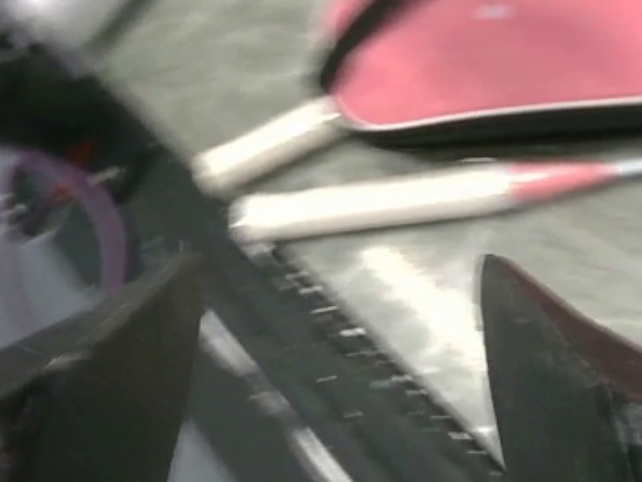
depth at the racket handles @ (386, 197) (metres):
0.363
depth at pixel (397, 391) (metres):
0.366
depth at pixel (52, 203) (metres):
0.553
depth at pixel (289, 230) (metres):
0.402
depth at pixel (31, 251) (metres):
0.561
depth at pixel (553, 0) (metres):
0.319
